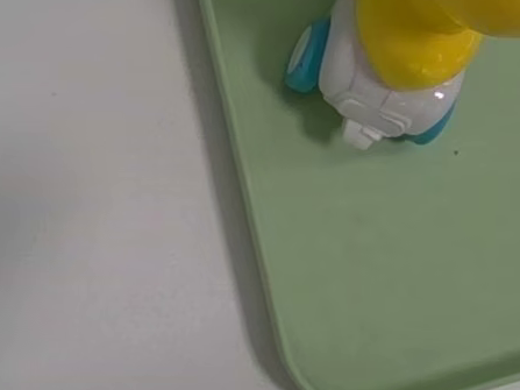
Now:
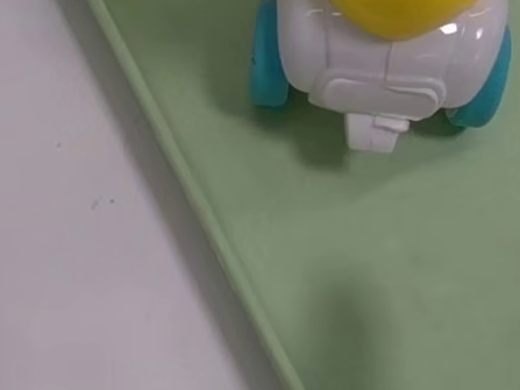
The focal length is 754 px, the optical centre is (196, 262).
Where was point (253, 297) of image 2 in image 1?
[256, 215]
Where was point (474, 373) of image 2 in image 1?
[368, 292]
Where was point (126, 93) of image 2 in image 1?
[199, 45]
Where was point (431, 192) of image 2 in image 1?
[376, 175]
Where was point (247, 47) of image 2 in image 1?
[289, 38]
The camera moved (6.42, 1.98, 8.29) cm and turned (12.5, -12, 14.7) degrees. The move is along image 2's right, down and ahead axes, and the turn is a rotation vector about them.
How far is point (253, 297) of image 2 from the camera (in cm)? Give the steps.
Match in image 1: (256, 215)
Lens distortion: small
Corrected for the turn = (256, 215) rotated by (-12.5, 12, -14.7) degrees = (427, 345)
Parallax in x = 427 - 253 = 174 px
Pixels from centre = 427 - 196 = 231 px
Depth = (focal length · move right - pixels from centre · move ahead) / parallax = (754 · 6.42 - 231 · 8.29) / 174 = (4840.68 - 1914.99) / 174 = 2925.69 / 174 = 16.8 cm
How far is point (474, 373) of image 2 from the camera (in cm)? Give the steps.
Match in image 1: (368, 292)
Lens distortion: small
Corrected for the turn = (368, 292) rotated by (-12.5, 12, -14.7) degrees = (576, 396)
Parallax in x = 576 - 474 = 102 px
Pixels from centre = 576 - 196 = 380 px
Depth = (focal length · move right - pixels from centre · move ahead) / parallax = (754 · 6.42 - 380 · 8.29) / 102 = (4840.68 - 3150.2) / 102 = 1690.48 / 102 = 16.6 cm
